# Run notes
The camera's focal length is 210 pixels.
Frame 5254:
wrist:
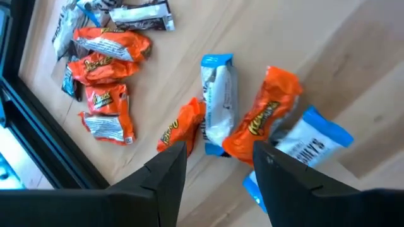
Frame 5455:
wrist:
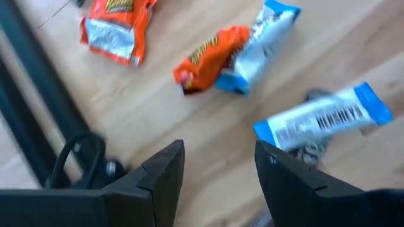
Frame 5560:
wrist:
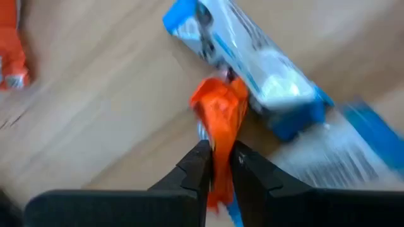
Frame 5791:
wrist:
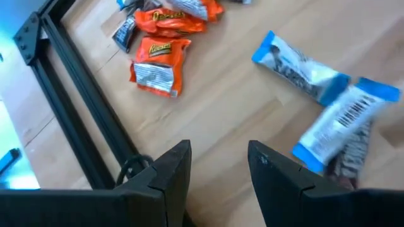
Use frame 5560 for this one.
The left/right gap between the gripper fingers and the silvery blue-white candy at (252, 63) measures 1.3 centimeters to the right.
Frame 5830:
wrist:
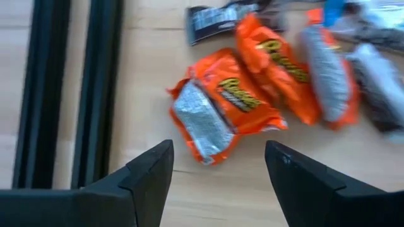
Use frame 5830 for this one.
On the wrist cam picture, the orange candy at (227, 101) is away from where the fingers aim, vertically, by 1.3 centimeters up.
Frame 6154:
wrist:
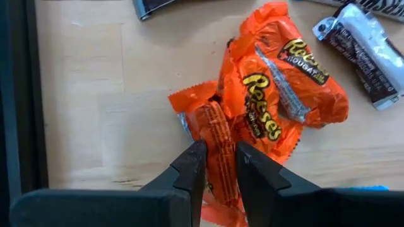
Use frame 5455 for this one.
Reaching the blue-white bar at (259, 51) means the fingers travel 3.7 centimeters to the right, 4.8 centimeters up and 8.5 centimeters forward.
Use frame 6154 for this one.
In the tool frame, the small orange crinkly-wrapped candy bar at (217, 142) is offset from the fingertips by 0.3 centimeters to the left, 0.7 centimeters up and 0.4 centimeters back.
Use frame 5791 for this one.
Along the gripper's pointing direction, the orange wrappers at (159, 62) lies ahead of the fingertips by 15.5 centimeters.
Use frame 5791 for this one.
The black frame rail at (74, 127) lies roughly 25.6 centimeters from the fingertips.
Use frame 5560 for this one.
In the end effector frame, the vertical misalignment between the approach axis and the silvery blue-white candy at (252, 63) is 4.6 centimeters up.
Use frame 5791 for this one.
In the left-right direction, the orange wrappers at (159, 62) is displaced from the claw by 6.3 centimeters to the left.
